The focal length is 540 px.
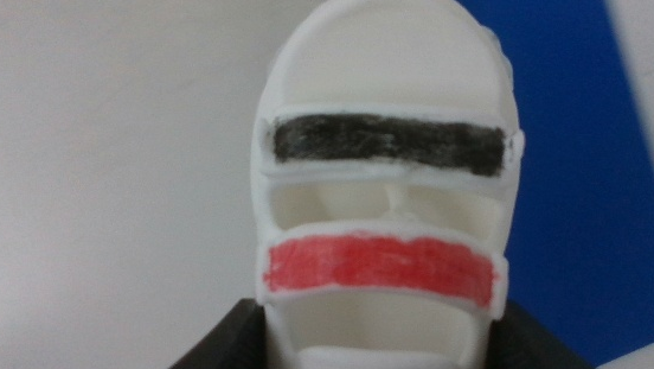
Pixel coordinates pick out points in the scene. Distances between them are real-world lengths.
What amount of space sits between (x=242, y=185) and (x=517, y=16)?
0.442ft

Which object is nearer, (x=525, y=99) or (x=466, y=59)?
(x=466, y=59)

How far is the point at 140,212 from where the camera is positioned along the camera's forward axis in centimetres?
23.2

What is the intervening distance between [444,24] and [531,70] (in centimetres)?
13.9

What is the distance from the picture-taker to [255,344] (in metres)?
0.10

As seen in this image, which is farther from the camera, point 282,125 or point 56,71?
point 56,71

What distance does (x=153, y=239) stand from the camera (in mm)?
233

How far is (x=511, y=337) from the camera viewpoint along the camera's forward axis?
3.82 inches

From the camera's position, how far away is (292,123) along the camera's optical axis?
8.9 cm

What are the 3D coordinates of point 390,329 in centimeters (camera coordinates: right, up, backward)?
(1.0, -2.4, -8.7)

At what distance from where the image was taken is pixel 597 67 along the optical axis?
222 mm

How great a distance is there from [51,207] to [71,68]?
0.06m

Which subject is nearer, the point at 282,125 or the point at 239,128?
the point at 282,125

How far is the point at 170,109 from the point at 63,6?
60 mm

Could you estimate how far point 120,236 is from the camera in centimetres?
23.4

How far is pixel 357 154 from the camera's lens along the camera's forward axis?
0.09 m

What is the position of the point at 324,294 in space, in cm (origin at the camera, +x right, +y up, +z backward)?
(0.0, -1.8, -8.6)

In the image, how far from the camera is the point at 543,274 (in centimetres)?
22.8

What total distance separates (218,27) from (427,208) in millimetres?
162

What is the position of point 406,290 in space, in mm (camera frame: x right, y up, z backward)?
(12, -16, -82)

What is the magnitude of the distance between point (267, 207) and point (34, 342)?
0.661ft
